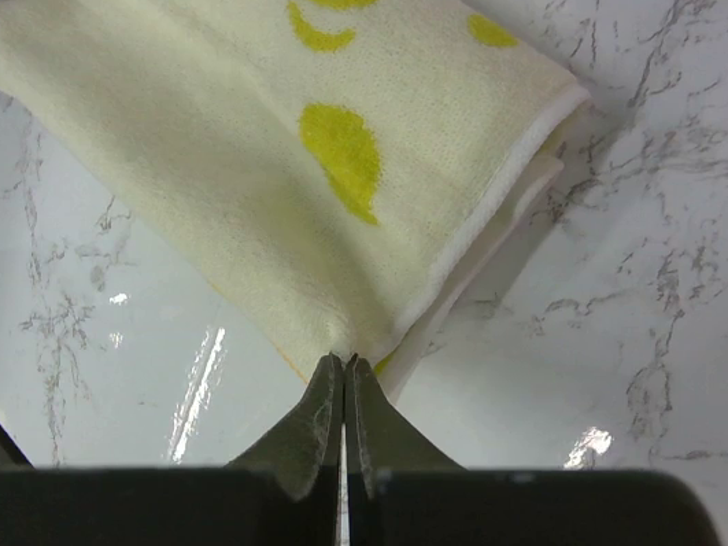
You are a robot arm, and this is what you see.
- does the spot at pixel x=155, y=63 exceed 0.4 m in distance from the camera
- no
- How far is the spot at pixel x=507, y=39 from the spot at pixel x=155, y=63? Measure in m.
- 0.130 m
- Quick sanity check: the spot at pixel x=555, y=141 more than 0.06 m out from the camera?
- yes
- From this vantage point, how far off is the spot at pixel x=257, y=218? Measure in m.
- 0.170 m
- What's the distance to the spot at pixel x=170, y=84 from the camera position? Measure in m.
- 0.196 m
